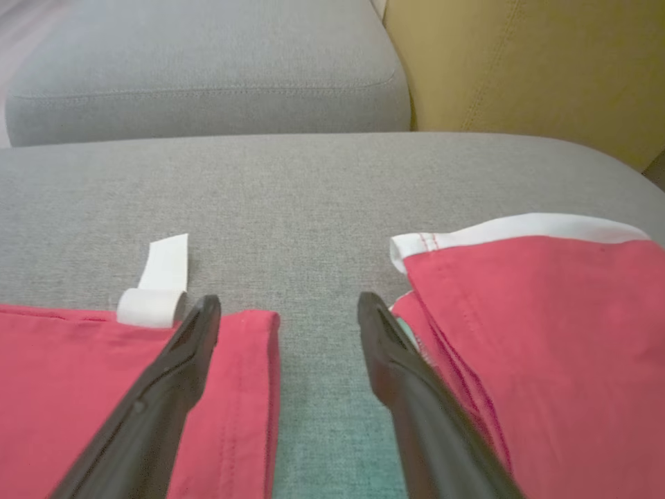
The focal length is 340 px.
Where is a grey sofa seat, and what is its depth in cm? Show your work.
Position in the image: (170, 68)
Opposite edges: (16, 74), (398, 59)
Size in pixels = sqrt((398 - 16)**2 + (74 - 59)**2) = 382 px
Physical size ~ 51.0 cm
Depth = focal length * physical size / size in pixels = 340 * 51.0 / 382 = 45.4 cm
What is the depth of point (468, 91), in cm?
38.0
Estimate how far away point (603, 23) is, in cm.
29.2
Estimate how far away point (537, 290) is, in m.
0.131
